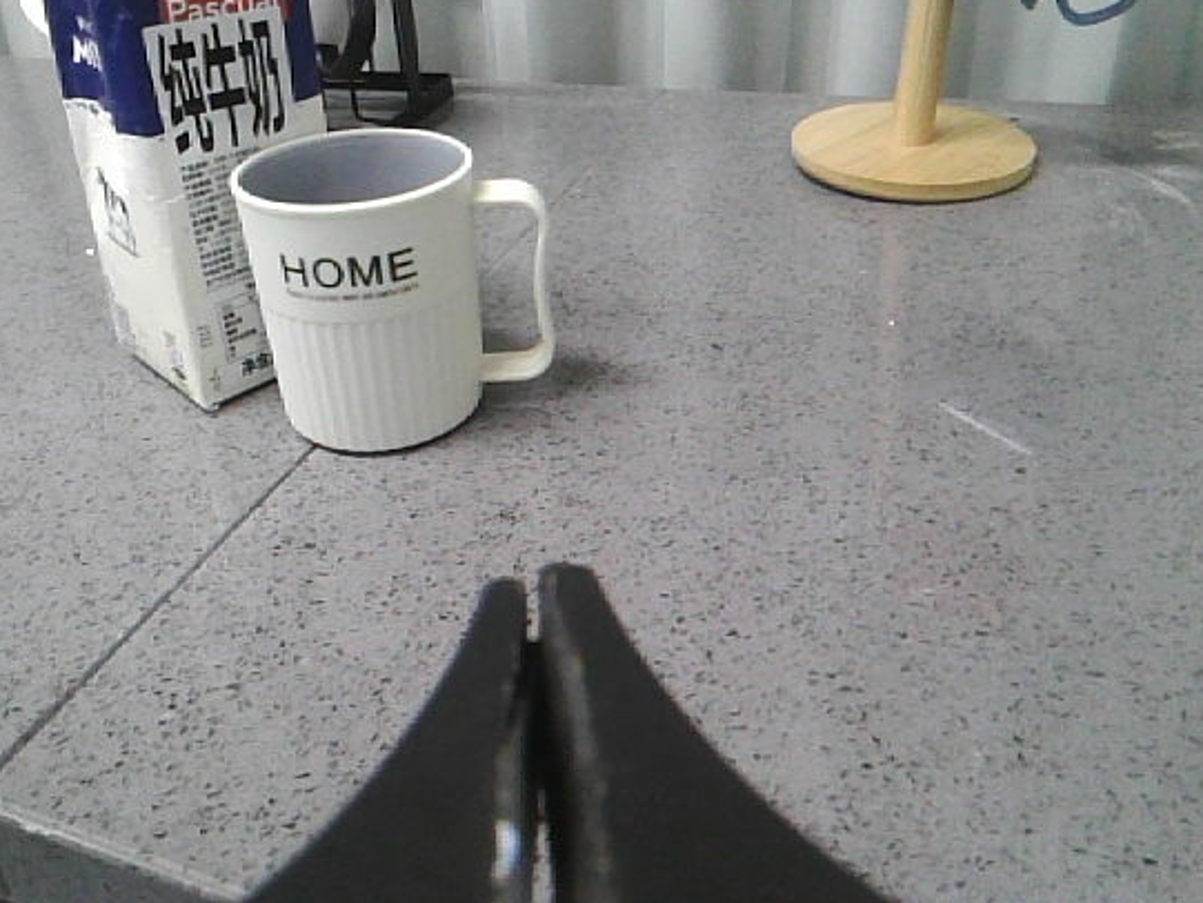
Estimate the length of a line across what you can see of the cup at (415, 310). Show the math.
True size ≈ 11.4 cm
Edges: (371, 129), (445, 431)
Size in pixels = sqrt((445 - 371)^2 + (431 - 129)^2) = 311 px
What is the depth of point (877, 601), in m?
0.32
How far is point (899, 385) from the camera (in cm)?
41.3
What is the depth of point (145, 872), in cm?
25.5
